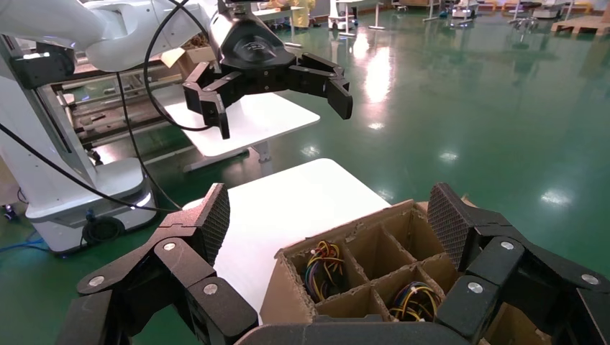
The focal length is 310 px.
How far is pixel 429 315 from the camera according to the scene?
1.413 ft

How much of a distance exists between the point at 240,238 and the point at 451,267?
58.3 centimetres

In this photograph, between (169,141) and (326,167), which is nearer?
(326,167)

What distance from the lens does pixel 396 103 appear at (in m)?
3.362

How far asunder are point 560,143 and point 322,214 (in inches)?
100.92

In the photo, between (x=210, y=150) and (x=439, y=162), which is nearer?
(x=210, y=150)

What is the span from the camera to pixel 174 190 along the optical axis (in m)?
2.200

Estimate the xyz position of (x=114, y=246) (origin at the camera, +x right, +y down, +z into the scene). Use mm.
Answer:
(-1096, 405, 1772)

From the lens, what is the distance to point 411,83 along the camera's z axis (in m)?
3.841

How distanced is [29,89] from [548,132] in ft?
11.621

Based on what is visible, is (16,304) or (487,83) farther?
(487,83)

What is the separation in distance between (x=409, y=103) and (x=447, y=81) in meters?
0.893

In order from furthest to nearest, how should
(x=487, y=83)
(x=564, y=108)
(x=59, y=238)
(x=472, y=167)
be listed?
1. (x=487, y=83)
2. (x=564, y=108)
3. (x=472, y=167)
4. (x=59, y=238)

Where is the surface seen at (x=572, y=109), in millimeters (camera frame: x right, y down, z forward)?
(2587, -645, 3023)

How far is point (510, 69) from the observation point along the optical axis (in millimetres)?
4136

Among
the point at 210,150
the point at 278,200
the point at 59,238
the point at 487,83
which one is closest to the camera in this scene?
the point at 278,200

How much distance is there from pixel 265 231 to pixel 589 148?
281.6 cm

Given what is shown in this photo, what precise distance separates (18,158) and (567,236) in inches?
108.59

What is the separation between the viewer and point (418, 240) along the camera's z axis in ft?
1.801

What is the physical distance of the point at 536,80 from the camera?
3.719m

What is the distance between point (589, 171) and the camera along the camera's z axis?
2.180m

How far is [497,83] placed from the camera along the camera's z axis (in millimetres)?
3725

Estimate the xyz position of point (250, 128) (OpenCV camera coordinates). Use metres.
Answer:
(-0.270, -0.227, 1.501)
